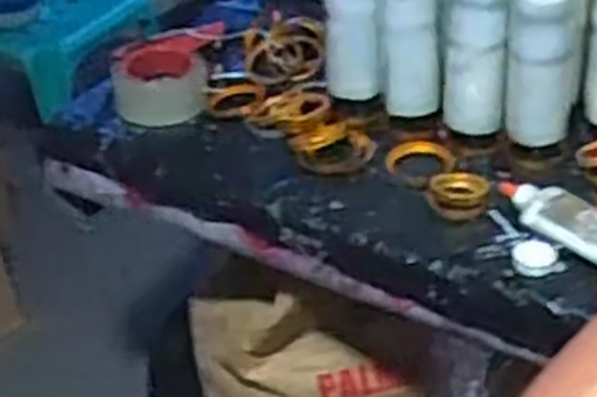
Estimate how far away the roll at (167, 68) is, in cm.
123.3
